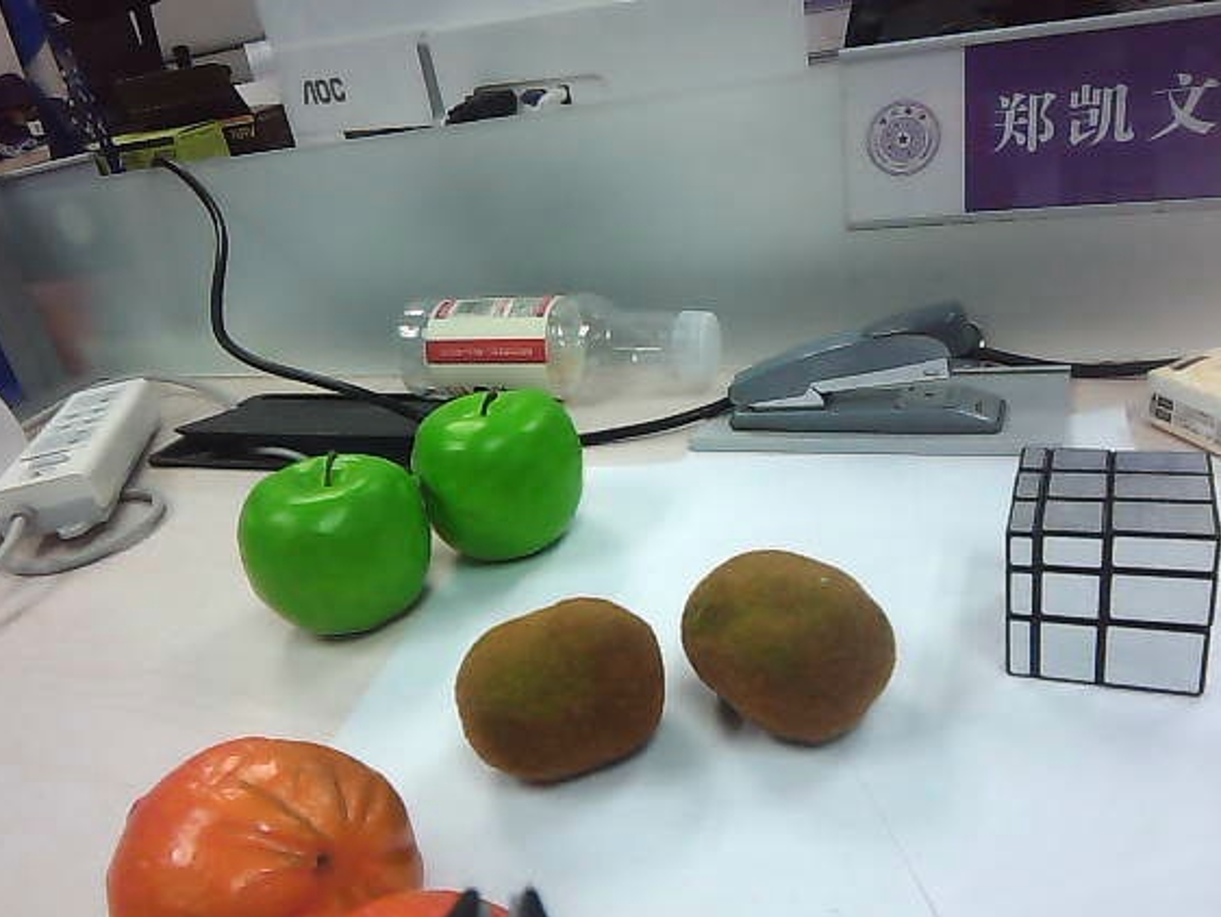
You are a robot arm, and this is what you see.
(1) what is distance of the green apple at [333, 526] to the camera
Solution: 15.8 inches.
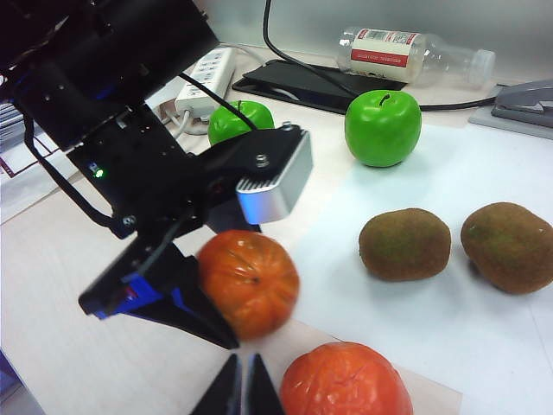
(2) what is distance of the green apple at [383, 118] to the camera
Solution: 15.3 inches.
